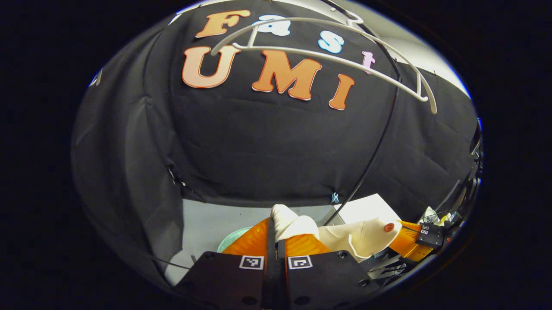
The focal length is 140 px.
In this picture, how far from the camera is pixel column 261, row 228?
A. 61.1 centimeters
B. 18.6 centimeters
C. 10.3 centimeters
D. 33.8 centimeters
C.

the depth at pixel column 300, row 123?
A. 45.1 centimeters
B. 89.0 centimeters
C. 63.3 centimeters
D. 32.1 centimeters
B.

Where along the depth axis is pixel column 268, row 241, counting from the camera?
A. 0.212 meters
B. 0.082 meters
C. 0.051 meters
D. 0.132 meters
B.

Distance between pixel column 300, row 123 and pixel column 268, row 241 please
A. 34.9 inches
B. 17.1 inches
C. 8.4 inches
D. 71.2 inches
A.

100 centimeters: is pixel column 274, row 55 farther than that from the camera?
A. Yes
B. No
B.

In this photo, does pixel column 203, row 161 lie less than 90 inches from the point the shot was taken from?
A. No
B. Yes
B.

